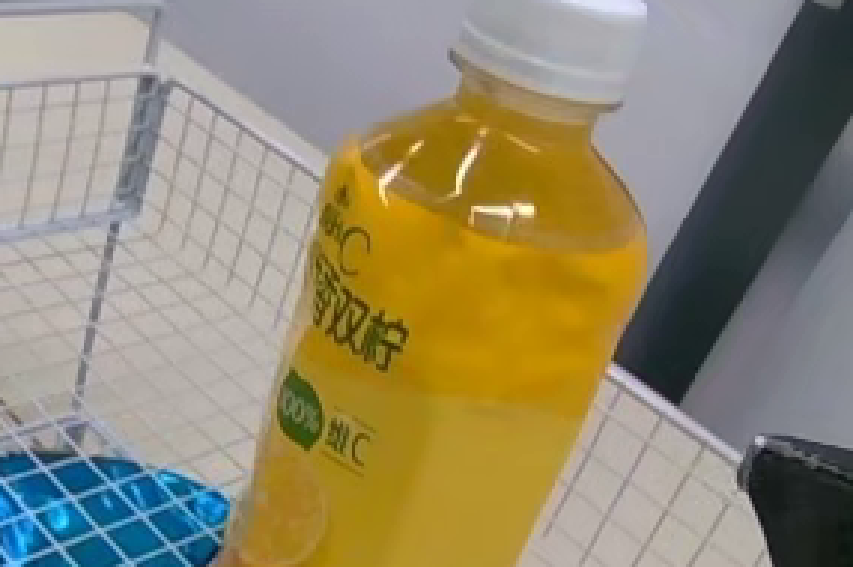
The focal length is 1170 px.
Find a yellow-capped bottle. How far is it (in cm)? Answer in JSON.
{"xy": [475, 264], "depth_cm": 21.2}
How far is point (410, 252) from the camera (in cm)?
21.5
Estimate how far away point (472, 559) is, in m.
0.253
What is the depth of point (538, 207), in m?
0.215
